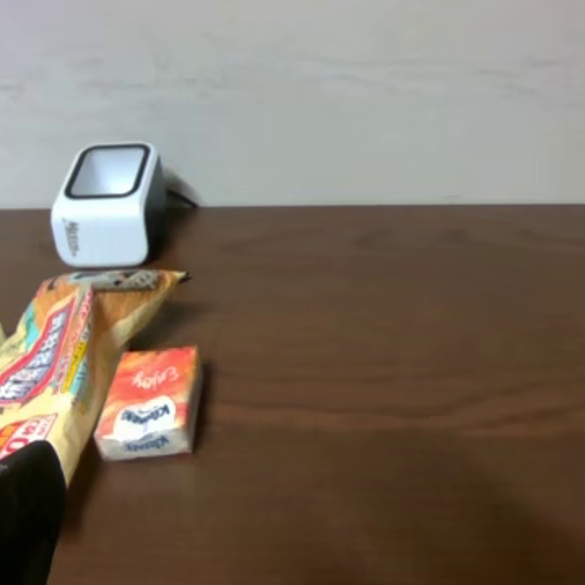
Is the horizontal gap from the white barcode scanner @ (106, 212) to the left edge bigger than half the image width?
No.

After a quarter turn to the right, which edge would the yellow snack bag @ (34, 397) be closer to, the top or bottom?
Top.

